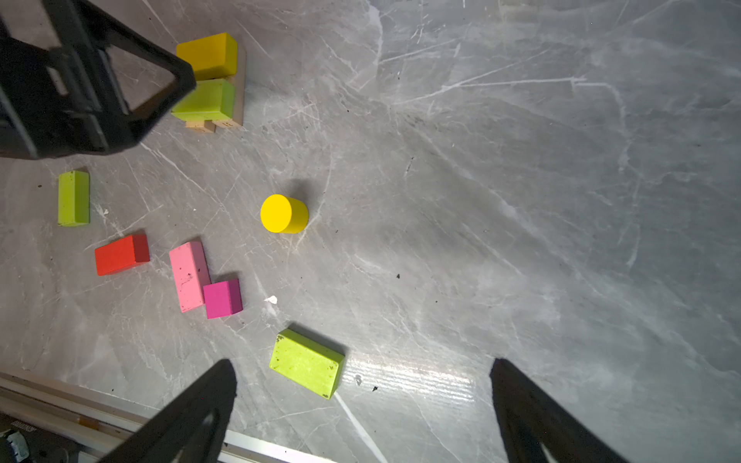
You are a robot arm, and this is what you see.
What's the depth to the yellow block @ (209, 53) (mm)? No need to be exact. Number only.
245
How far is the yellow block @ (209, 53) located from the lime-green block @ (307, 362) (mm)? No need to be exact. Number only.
278
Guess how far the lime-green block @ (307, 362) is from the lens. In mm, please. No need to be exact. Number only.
217
